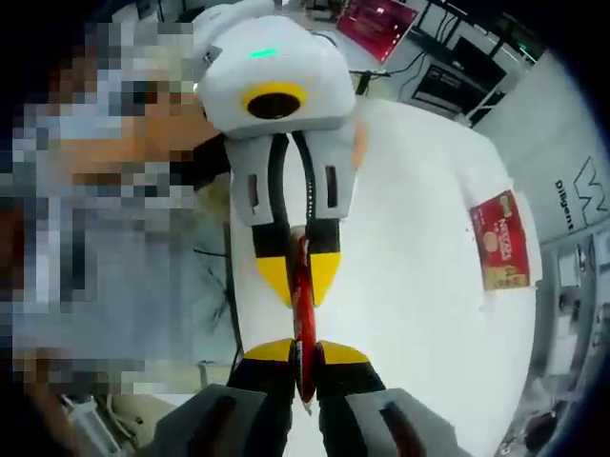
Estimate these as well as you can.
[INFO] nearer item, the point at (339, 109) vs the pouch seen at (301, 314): The point at (339, 109)
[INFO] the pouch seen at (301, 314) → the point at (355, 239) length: 28.4 centimetres
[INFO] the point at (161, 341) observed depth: 33.7 centimetres
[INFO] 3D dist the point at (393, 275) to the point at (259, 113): 37.8 centimetres
